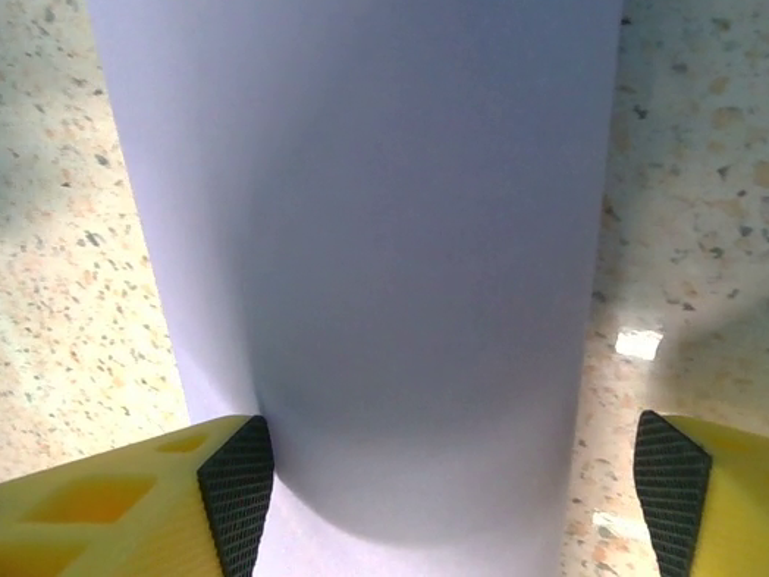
[INFO] end effector aim correction toward the paper at <355, 196>: left: 13 millimetres, then up: 42 millimetres
